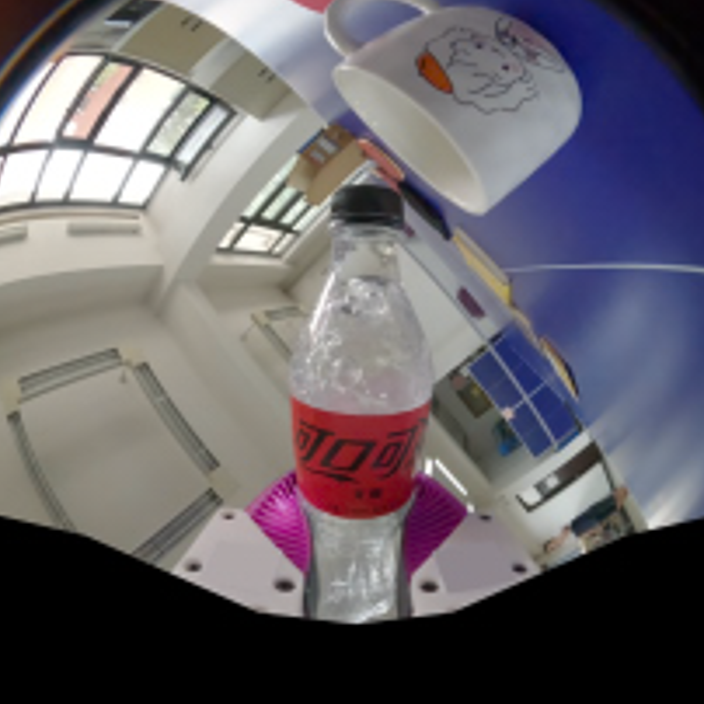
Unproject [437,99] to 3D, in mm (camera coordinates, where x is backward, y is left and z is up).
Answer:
(-72, -28, 84)

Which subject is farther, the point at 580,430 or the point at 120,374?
the point at 120,374

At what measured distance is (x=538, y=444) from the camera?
6147 millimetres

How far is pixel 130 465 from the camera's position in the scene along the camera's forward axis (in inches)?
81.12

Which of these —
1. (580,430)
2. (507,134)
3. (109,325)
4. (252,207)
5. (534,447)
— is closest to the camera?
(507,134)

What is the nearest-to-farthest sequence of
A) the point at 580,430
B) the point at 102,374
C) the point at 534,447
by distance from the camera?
the point at 580,430 → the point at 102,374 → the point at 534,447

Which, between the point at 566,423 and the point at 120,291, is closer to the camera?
the point at 566,423

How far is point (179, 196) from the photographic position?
3.13 m

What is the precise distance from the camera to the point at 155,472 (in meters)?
2.24

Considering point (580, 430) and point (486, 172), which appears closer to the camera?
point (486, 172)

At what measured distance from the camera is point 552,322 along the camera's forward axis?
0.51 meters

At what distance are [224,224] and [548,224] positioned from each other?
12.081 feet

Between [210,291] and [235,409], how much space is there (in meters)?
2.45

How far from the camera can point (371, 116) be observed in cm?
12.6

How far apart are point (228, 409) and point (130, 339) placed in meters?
1.50

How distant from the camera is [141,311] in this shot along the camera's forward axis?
10.758ft

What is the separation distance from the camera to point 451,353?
6.15 meters

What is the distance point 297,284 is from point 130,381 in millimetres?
4998

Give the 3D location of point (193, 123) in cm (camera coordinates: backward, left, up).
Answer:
(-272.3, 213.3, 302.5)

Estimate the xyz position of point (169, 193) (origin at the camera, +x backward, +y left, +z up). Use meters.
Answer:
(-3.200, 2.537, 2.172)

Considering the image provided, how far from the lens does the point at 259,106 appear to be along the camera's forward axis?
223.0 centimetres

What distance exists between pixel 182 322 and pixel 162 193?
197.3 cm

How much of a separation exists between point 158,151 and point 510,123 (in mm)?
4590
